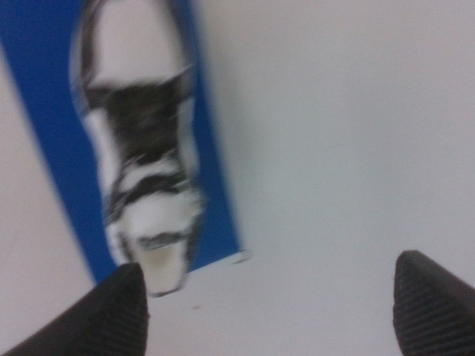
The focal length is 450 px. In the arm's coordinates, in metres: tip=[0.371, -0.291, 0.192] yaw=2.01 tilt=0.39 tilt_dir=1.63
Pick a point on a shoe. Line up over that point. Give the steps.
Shoe: at (143, 148)
Where the gripper would land: (176, 127)
Offset right in the picture ~ -0.017 m
Offset up in the picture ~ -0.008 m
Picture right, in the arm's axes = (cos(yaw), sin(yaw)) = (cos(2.01), sin(2.01)) = (-0.425, 0.905)
Picture up, in the arm's axes = (-sin(yaw), cos(yaw)) = (-0.905, -0.425)
Move = offset right * picture right + offset up * picture up = -0.017 * (-0.425, 0.905) + (-0.008) * (-0.905, -0.425) = (0.014, -0.012) m
New position = tip + move = (0.371, -0.291) + (0.014, -0.012) = (0.385, -0.303) m
Distance to move = sqrt(0.014**2 + (-0.012)**2) = 0.018 m
Lined up before moving (within 0.02 m)? 0.018 < 0.02, so yes
